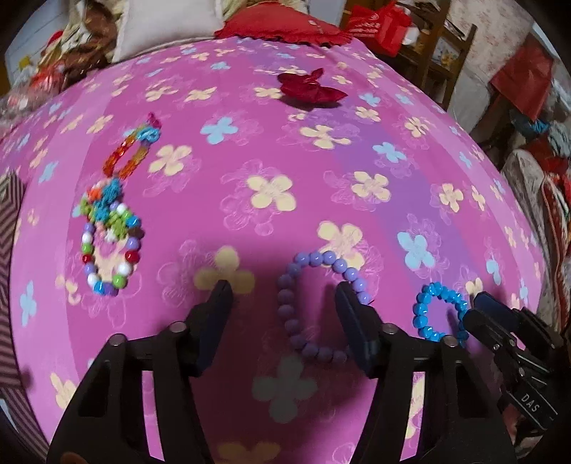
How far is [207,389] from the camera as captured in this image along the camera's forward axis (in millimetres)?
95

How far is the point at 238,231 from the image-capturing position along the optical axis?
145 mm

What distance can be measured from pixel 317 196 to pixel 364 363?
0.13 metres

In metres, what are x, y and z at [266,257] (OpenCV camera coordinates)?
(-0.010, 0.015, 0.139)

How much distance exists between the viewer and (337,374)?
0.11 m

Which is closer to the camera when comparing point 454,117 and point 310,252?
point 310,252

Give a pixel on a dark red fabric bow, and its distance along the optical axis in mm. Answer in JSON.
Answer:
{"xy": [311, 88], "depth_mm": 226}

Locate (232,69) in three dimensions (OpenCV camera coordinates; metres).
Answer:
(-0.080, -0.266, 0.278)

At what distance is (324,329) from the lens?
0.399 ft

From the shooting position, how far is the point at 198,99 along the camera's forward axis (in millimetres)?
220

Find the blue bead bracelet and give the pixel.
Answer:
[423,314]

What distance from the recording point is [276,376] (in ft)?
0.34

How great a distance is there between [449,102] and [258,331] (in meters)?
1.51

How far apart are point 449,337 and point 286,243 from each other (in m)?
0.11

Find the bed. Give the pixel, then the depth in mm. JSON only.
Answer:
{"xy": [356, 171], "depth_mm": 190}

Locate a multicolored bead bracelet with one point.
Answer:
(107, 257)

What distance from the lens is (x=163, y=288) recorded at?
119 mm

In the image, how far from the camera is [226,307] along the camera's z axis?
10.7 cm

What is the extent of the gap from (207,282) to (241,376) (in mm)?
60

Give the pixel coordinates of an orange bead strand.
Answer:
(121, 154)

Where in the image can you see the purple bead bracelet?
(299, 338)

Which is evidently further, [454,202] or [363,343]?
[454,202]

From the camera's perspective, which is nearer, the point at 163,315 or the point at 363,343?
the point at 363,343
